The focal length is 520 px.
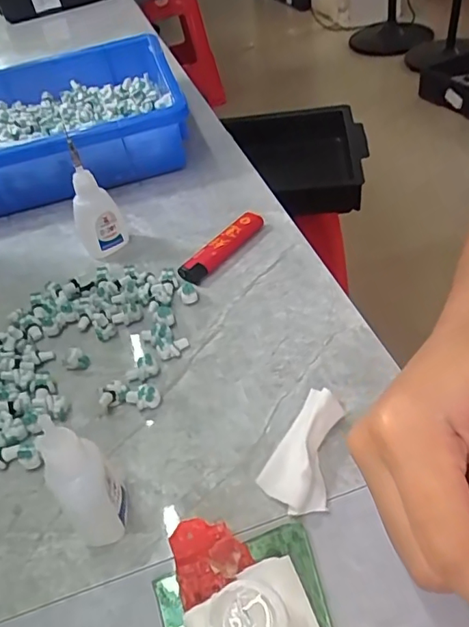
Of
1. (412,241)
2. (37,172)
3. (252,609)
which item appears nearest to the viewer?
(252,609)

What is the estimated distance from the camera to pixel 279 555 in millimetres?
222

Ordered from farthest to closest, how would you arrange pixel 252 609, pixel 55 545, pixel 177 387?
pixel 177 387 > pixel 55 545 > pixel 252 609

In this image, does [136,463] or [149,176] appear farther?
[149,176]

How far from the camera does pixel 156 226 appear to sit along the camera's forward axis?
1.384 ft

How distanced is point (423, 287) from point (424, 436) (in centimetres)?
203.9

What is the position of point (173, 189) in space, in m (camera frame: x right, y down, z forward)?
(-0.054, -0.112, 0.464)

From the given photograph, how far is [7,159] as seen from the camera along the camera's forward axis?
427 mm

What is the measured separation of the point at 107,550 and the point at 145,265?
21.0 cm

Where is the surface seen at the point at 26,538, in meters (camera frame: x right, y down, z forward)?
(-0.100, 0.108, 0.248)

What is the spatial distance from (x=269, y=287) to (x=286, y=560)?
18.0 centimetres

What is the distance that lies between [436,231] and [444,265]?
0.145 m

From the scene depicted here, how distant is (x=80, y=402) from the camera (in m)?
0.304

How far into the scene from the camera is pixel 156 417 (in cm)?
28.6

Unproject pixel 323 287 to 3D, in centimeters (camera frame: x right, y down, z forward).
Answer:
(5.8, -1.7, 34.0)

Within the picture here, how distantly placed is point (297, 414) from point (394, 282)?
1866 millimetres

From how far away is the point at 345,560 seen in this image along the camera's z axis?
219 millimetres

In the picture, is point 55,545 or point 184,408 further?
point 184,408

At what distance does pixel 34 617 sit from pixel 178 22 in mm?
2648

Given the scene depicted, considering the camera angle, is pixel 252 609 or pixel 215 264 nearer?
pixel 252 609

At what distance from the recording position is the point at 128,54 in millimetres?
612

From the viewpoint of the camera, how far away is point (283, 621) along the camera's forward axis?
6.75 inches

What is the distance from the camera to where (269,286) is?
0.350 m
